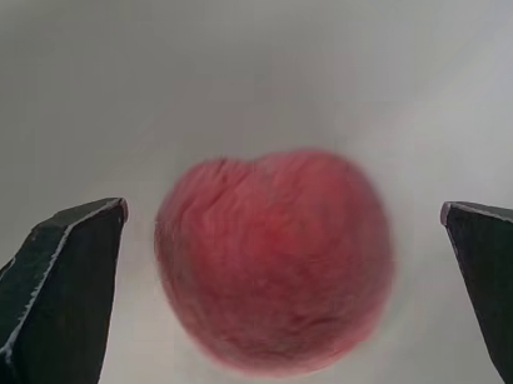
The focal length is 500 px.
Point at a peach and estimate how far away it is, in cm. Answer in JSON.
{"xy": [274, 258], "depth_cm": 10.1}
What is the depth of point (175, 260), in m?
0.108
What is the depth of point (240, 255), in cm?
10.1
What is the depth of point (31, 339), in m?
0.061
